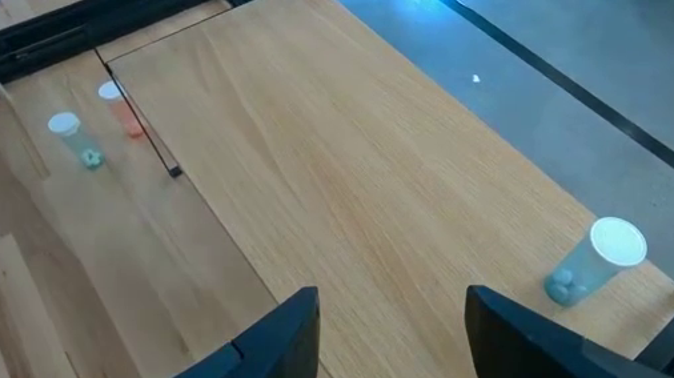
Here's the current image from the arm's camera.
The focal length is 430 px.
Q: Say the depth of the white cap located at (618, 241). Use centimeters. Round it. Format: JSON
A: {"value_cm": 20}
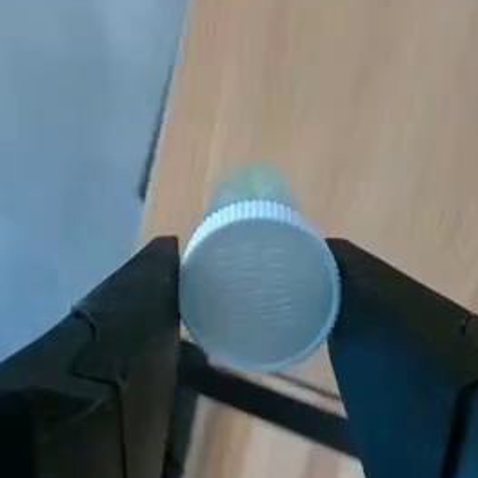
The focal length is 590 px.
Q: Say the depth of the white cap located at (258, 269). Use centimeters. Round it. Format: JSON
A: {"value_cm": 9}
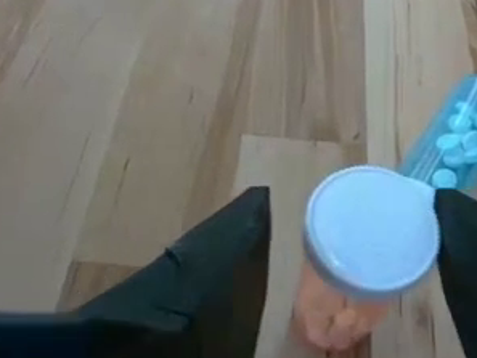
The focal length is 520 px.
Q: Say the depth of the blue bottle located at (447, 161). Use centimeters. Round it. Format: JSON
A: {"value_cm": 17}
